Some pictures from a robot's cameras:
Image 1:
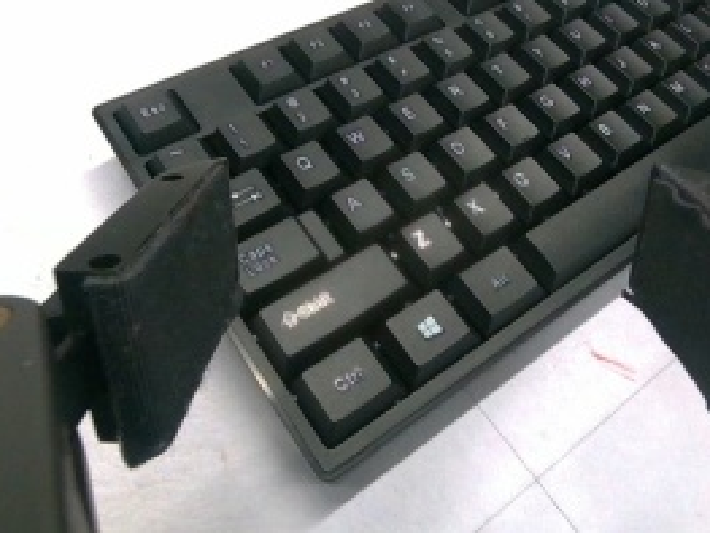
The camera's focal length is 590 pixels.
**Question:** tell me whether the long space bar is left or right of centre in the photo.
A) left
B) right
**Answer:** B)

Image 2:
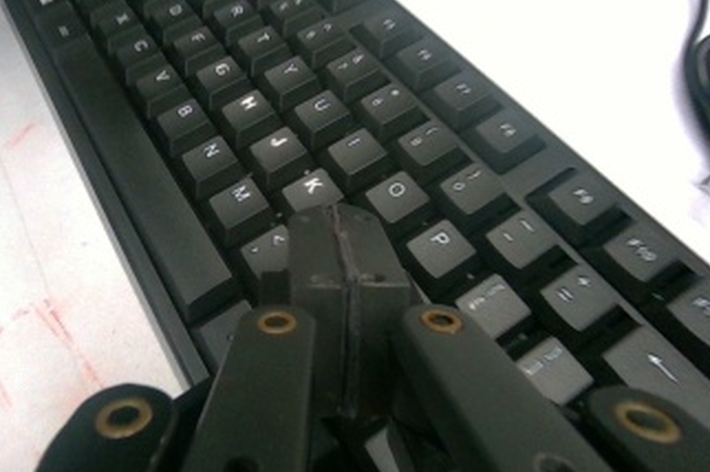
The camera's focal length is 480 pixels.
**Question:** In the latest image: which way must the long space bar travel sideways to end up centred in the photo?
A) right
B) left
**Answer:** A)

